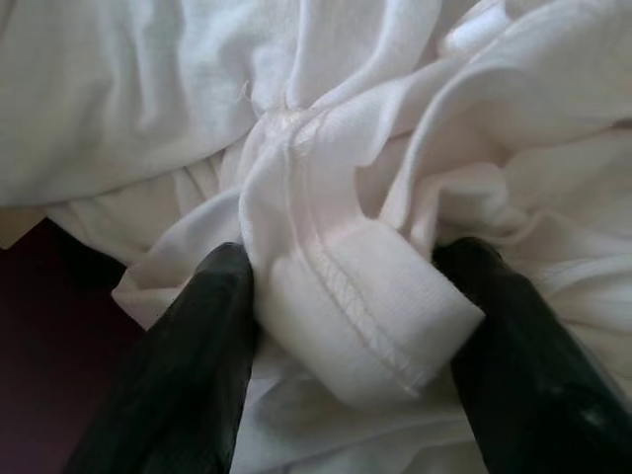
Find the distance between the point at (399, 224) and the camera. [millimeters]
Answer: approx. 73 millimeters
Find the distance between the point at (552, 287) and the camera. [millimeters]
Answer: approx. 85 millimeters
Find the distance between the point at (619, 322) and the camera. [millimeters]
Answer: approx. 81 millimeters
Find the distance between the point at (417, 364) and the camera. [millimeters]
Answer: approx. 66 millimeters
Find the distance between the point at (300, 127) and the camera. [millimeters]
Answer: approx. 81 millimeters
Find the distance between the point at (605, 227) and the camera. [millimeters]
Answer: approx. 85 millimeters
